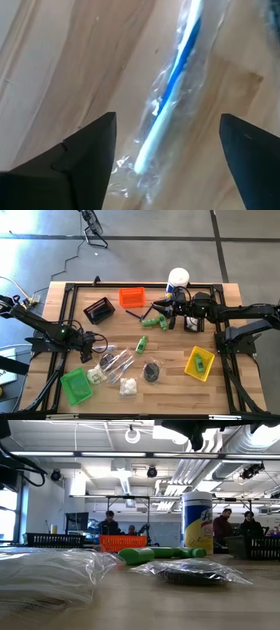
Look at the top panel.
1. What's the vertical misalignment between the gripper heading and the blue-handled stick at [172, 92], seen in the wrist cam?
4 mm up.
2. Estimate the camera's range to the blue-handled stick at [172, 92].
140 mm.
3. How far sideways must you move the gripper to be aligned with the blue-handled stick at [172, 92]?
5 mm to the right.
